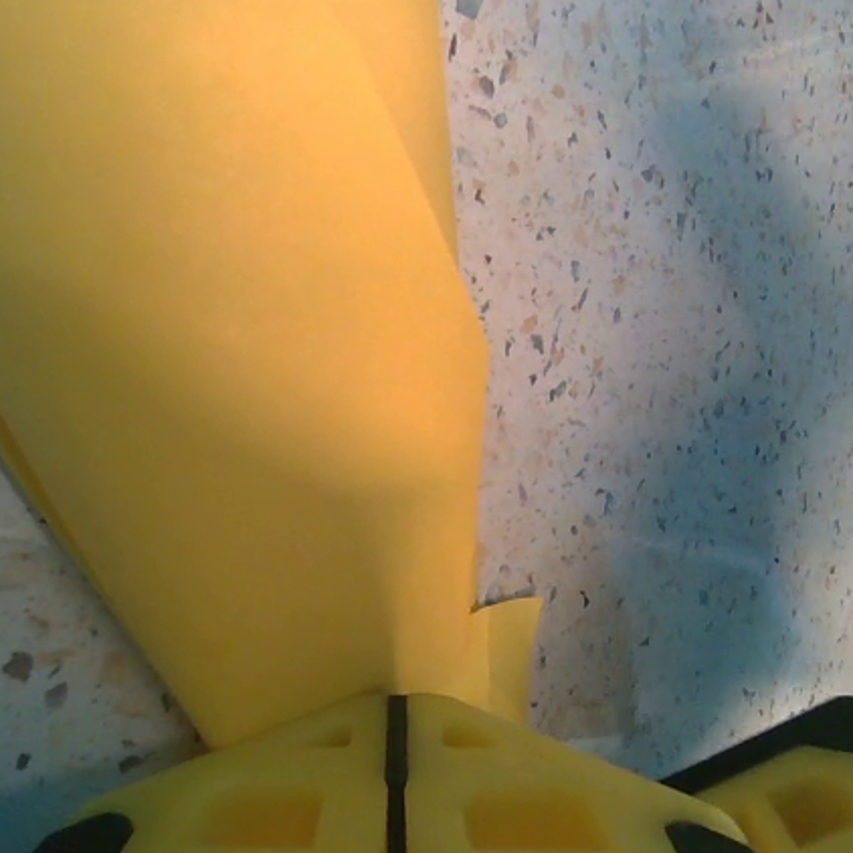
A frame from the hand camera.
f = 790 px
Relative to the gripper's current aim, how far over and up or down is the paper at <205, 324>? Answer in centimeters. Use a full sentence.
Getting the TCP in line with the paper at <205, 324> takes 1.7 centimetres left and 5.1 centimetres up.
